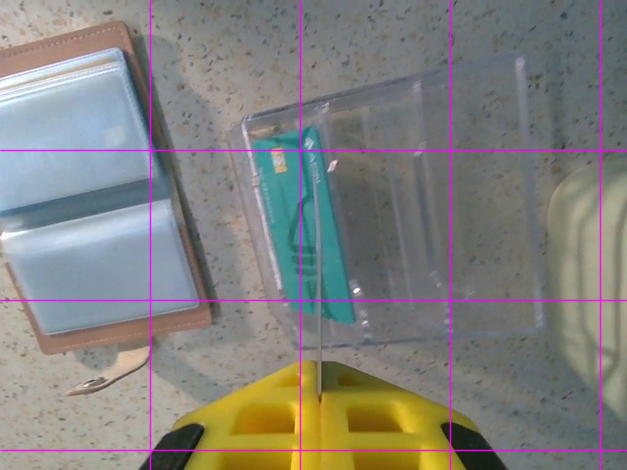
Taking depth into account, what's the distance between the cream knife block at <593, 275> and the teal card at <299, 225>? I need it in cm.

13.4

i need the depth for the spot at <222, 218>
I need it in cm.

20.5

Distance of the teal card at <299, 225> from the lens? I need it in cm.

17.2

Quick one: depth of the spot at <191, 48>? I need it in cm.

18.5

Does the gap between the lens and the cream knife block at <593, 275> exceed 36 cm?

no

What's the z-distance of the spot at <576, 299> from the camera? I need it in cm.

18.5

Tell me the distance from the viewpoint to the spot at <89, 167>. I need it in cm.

18.9

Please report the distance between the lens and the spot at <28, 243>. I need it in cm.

20.2

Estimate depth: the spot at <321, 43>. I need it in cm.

18.3

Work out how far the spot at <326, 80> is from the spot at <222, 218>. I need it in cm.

8.8

